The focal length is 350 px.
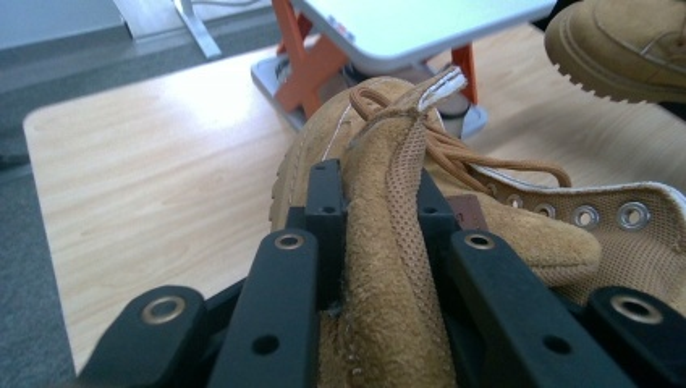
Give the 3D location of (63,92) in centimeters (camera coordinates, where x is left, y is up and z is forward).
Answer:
(102.5, 37.2, 127.8)

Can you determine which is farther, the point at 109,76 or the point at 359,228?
the point at 109,76

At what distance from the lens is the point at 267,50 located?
528 mm

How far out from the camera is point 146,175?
380 millimetres

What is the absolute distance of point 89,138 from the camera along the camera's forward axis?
40.1 cm

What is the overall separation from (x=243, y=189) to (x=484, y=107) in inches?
14.00

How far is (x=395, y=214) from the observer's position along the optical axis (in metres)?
0.086

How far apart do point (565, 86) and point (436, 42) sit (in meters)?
0.397

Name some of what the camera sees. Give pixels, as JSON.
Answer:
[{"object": "small brown tag", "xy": [466, 212]}]

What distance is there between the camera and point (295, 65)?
14.32 inches

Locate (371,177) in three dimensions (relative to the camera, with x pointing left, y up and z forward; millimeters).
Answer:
(-8, 5, 94)

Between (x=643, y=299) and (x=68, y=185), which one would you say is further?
(x=68, y=185)

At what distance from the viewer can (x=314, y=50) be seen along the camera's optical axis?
1.078ft

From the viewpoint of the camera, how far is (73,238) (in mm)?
332

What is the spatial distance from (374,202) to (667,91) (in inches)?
18.86

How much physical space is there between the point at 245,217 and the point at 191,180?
77 millimetres

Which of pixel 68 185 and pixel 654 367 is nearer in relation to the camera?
pixel 654 367

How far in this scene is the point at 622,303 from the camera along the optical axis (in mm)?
60
